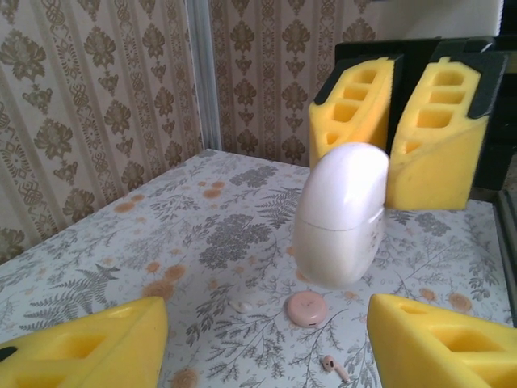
In reality, the small round pinkish disc is 5.0 cm wide.
The small round pinkish disc appears at a camera distance of 38.6 cm.
